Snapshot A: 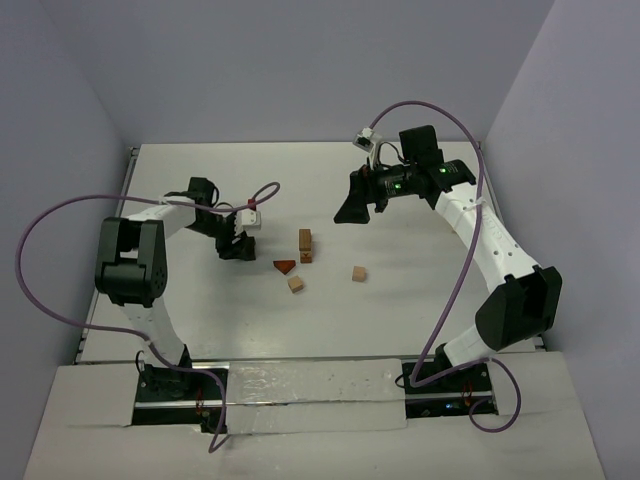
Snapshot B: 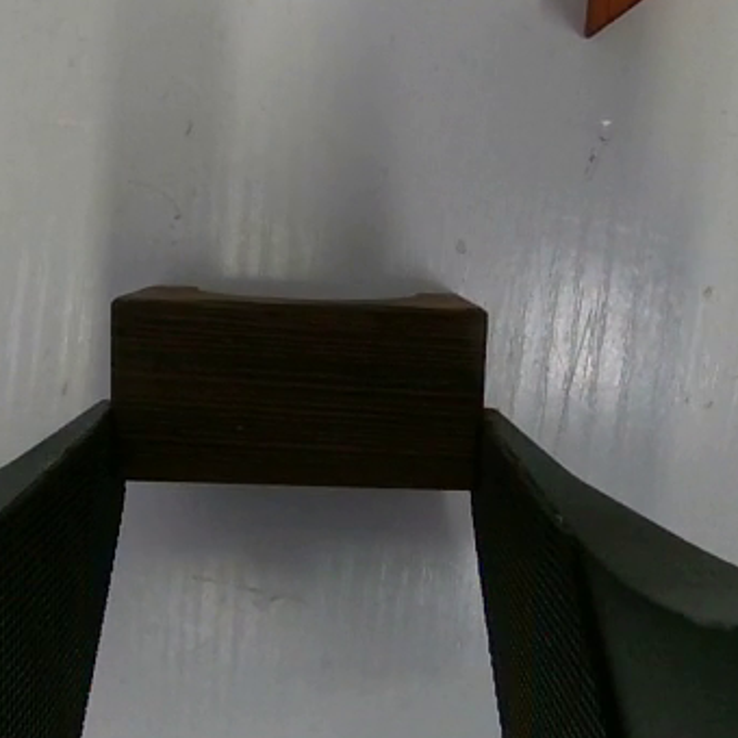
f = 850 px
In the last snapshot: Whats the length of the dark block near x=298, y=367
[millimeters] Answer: 59
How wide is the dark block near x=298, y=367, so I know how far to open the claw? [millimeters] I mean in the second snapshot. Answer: 29
